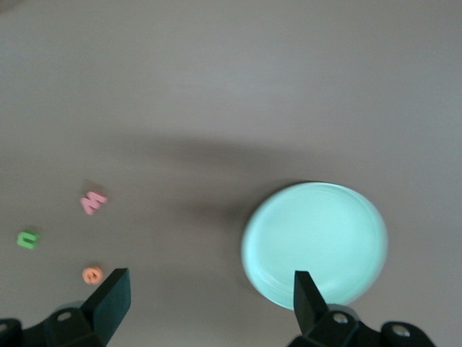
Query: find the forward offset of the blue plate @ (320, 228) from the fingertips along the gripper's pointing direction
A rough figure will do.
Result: 24 centimetres
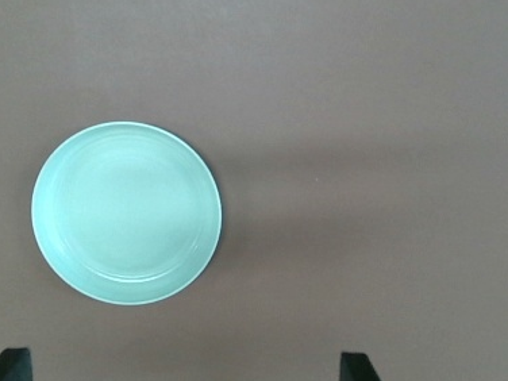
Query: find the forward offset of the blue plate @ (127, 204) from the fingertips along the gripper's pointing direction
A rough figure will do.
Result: 40 centimetres
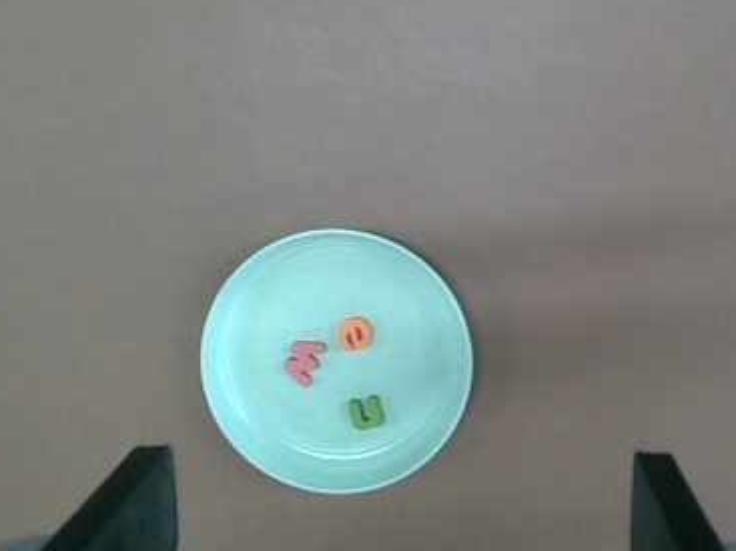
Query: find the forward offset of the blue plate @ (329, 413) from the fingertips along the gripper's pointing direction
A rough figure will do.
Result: 41 centimetres
